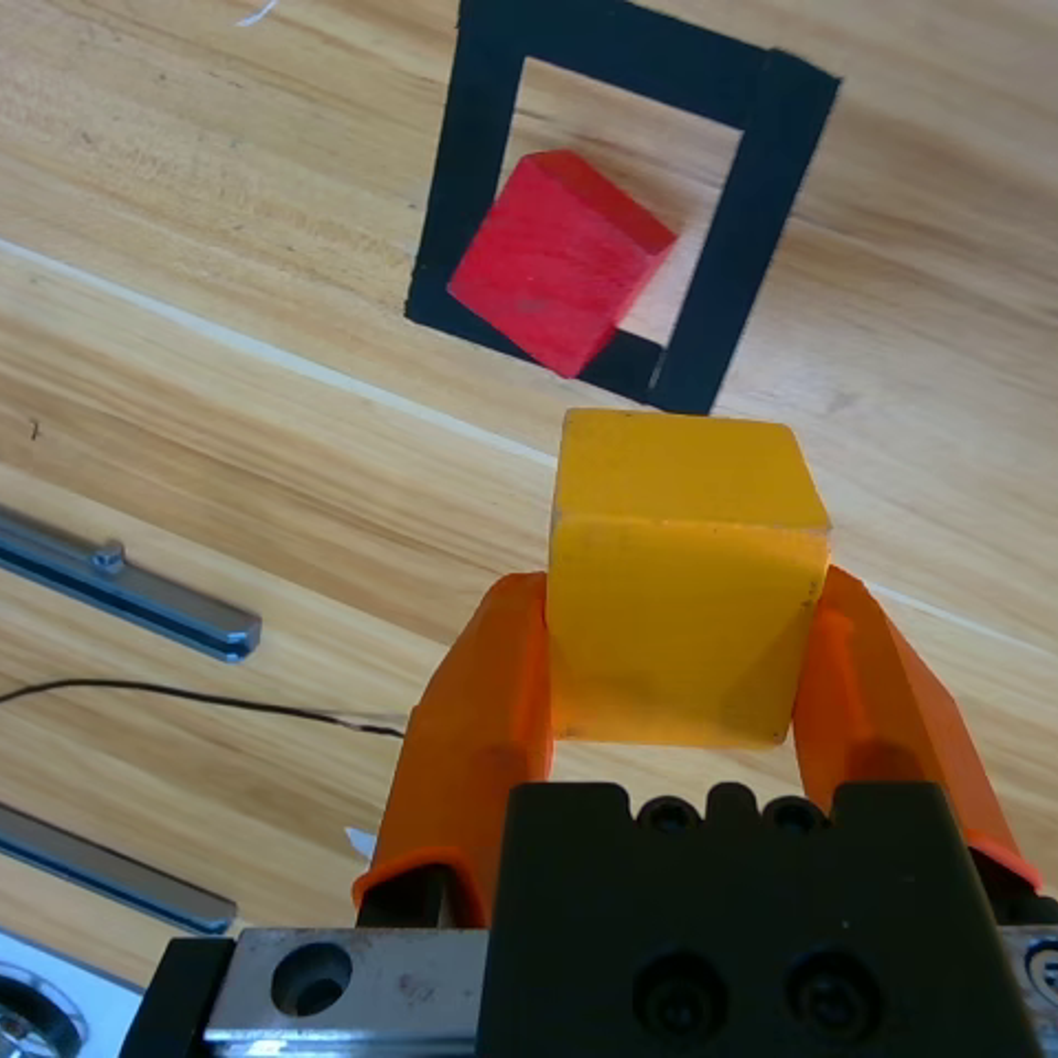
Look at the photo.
A grasp on the yellow cube located at [677, 578] requires a jaw opening of about 3.9 cm.
The tape square located at [757, 217] appears at a camera distance of 23.7 cm.
Of the yellow cube located at [677, 578] and the red cube located at [569, 258], the shallower in depth is the yellow cube.
